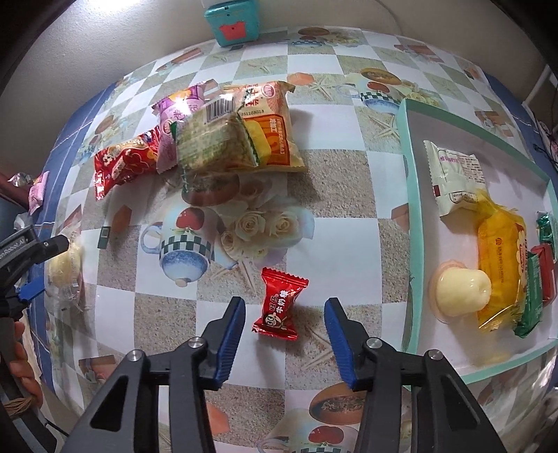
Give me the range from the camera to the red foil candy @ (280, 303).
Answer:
121 mm
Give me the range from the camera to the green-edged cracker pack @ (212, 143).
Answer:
119 mm
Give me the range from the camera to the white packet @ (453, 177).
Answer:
120 mm
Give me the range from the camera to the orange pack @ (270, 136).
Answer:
138 mm
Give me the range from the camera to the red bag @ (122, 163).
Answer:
138 mm
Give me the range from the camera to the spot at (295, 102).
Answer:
176 mm
